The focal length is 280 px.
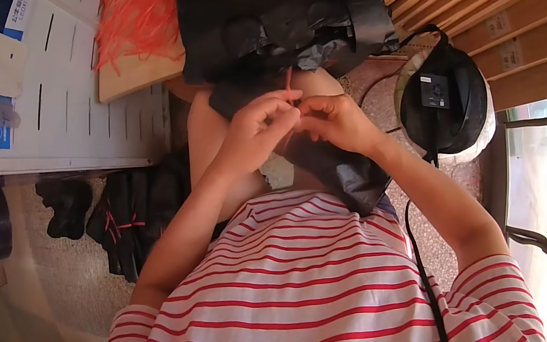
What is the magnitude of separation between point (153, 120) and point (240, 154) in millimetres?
651

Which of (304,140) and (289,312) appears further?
(304,140)

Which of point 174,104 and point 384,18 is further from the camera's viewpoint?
point 174,104

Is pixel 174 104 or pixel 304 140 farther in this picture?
pixel 174 104

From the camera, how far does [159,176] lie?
0.801m

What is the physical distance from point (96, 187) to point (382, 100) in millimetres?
1177

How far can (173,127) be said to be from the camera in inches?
39.19

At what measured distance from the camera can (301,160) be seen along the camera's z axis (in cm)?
42.3

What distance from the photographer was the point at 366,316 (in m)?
0.185

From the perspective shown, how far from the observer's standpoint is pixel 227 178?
0.337 meters

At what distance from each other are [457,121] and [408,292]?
0.479 m

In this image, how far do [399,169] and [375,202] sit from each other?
8.9cm

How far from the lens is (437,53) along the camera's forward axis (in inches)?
20.47

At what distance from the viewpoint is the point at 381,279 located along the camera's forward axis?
0.215 meters

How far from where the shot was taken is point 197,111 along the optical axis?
0.476 meters

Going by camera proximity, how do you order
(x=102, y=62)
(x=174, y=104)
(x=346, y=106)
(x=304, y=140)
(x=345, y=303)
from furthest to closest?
(x=174, y=104) → (x=102, y=62) → (x=304, y=140) → (x=346, y=106) → (x=345, y=303)

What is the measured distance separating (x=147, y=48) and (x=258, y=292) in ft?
1.670

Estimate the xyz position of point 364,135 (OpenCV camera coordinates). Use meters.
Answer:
(0.124, -0.049, 0.362)

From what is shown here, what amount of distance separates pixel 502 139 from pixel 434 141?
1.724 ft

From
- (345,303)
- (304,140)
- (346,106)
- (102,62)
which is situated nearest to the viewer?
(345,303)

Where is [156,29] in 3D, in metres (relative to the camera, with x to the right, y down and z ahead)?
(-0.246, -0.284, 0.475)

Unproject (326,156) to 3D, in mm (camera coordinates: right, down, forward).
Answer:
(80, -22, 411)

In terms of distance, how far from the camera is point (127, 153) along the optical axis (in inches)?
26.55
